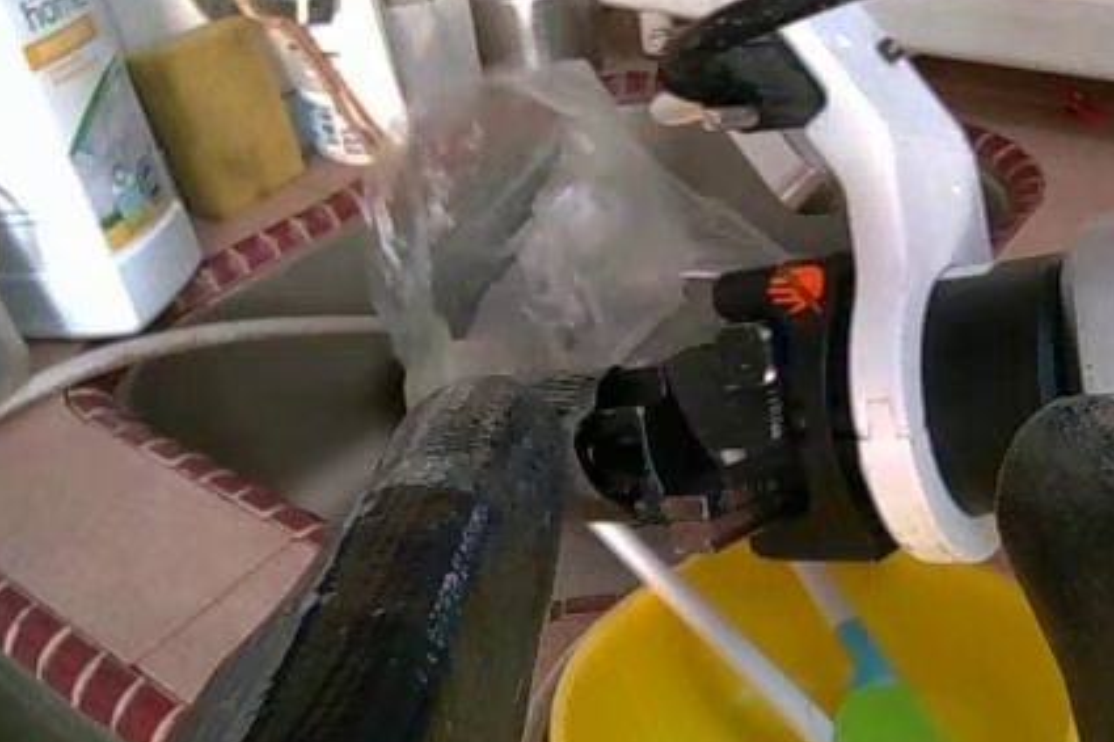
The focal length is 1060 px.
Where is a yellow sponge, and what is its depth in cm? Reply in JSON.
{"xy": [208, 82], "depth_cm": 54.8}
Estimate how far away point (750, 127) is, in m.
0.20
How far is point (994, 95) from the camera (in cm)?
63.3
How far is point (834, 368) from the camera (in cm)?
19.2
